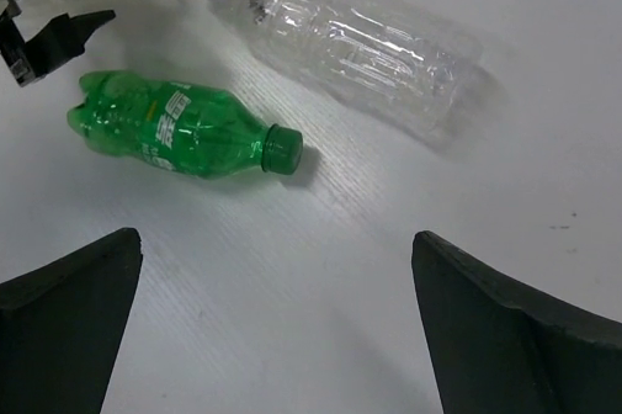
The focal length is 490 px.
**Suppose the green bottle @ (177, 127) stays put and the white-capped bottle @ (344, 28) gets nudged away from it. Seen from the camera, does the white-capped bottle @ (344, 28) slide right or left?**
right

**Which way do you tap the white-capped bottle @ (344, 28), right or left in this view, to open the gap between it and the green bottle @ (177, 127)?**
right

